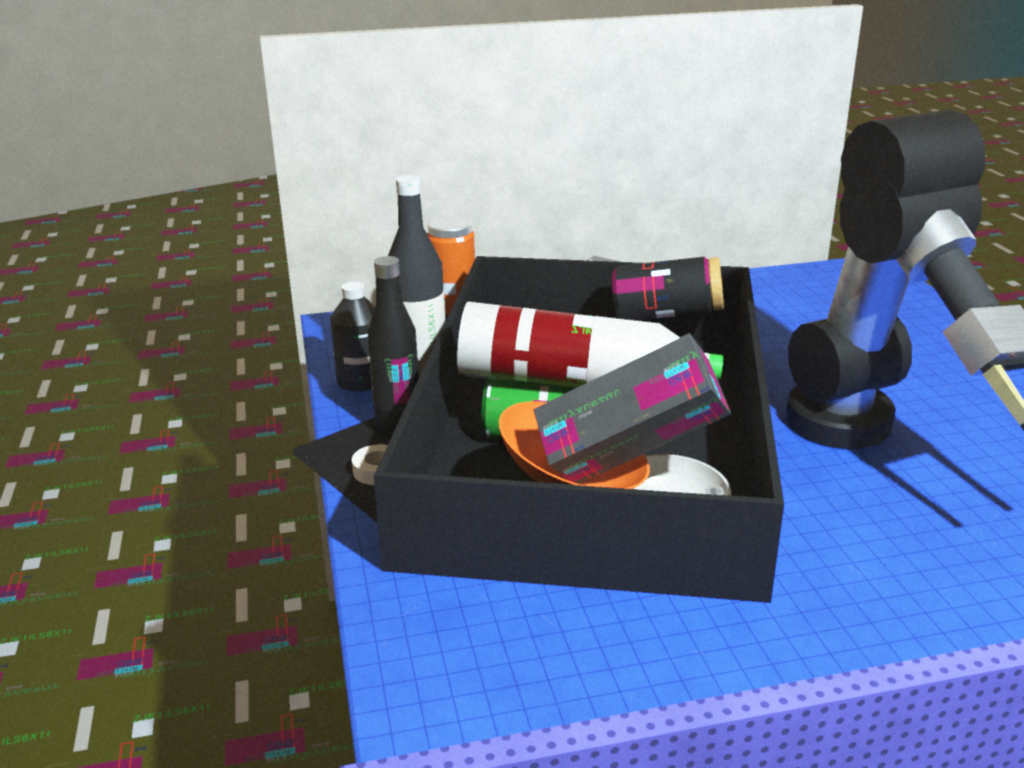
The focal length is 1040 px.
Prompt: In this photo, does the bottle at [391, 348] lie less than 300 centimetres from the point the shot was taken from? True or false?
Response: true

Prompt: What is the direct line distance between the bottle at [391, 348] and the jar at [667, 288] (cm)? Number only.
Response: 40

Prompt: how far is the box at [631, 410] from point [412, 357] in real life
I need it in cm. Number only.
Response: 34

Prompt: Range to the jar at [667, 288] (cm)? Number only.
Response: 142

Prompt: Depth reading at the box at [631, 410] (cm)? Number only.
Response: 107

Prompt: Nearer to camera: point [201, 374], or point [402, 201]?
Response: point [402, 201]

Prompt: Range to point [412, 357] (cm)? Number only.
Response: 129

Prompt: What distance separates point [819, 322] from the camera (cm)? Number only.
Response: 127

